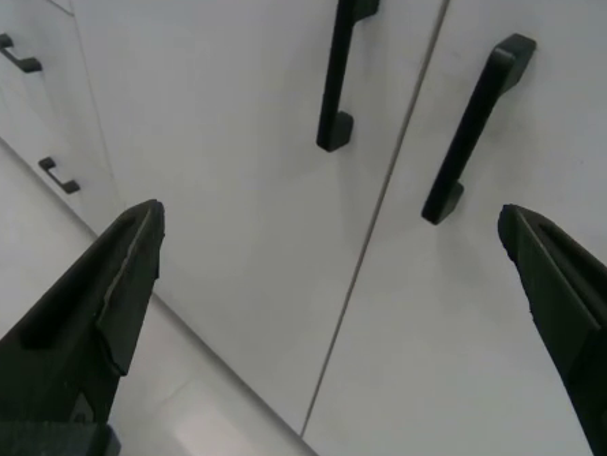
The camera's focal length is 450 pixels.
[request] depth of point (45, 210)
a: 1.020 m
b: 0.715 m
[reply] a
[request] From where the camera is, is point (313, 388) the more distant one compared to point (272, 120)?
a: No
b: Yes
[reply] b
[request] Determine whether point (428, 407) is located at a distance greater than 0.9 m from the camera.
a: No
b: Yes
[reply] a
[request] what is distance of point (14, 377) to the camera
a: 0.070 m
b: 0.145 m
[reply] a
